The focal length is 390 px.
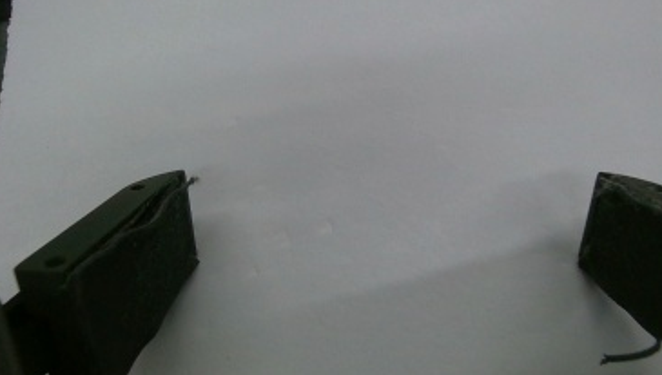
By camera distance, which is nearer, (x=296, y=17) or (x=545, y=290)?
(x=545, y=290)

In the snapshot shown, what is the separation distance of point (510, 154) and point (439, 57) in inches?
1.57

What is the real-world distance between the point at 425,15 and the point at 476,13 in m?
0.018

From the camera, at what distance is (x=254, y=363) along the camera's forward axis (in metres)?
0.090

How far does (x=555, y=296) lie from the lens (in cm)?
9.1

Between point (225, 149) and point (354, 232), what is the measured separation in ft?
0.147

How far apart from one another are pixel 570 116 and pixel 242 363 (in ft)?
0.366

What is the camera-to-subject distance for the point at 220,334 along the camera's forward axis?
93 mm

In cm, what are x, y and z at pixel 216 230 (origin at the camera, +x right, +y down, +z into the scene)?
(-2.9, 1.1, 10.3)

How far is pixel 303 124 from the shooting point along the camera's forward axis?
11.6 cm

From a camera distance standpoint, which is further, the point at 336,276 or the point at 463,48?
the point at 463,48

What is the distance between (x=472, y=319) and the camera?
90 millimetres

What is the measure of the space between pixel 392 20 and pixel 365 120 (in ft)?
0.137

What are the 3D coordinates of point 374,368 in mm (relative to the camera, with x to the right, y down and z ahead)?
(10, 40, 88)

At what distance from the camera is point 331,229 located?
0.333 ft

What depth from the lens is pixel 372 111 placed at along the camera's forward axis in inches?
4.61

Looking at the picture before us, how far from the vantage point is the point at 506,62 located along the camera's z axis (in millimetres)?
122

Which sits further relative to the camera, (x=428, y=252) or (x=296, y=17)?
(x=296, y=17)

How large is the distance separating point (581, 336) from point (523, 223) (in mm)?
28

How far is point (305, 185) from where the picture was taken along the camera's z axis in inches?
4.23

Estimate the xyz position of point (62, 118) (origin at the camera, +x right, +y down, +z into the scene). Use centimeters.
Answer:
(-8.1, -2.1, 12.0)
